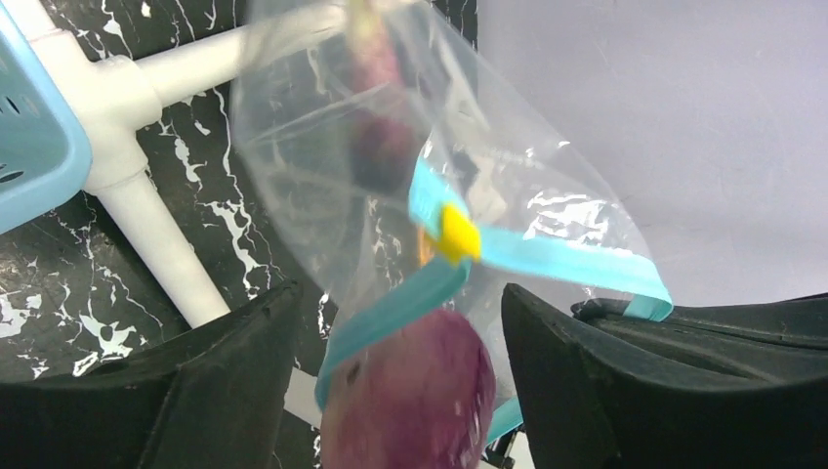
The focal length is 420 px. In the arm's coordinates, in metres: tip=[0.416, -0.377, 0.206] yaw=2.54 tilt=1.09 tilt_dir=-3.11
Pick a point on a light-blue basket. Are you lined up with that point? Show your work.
Light-blue basket: at (44, 142)
Where the gripper would land if lowered vertically: (162, 219)
Offset right in the image ≈ -0.057 m
Offset up in the image ≈ 0.049 m
Image right, in the arm's axes = (cos(yaw), sin(yaw)) = (cos(2.54), sin(2.54)) = (-0.824, 0.566)
Image up, in the arm's axes = (-sin(yaw), cos(yaw)) = (-0.566, -0.824)
Move = offset right × image right + offset up × image up = -0.057 × (-0.824, 0.566) + 0.049 × (-0.566, -0.824) = (0.019, -0.073) m
Target = tip + move = (0.416, -0.377) + (0.019, -0.073) = (0.435, -0.450) m
Length of the move = √(0.019² + (-0.073)²) = 0.075 m
Lined up (within 0.02 m)? 0.075 ≥ 0.02, so no
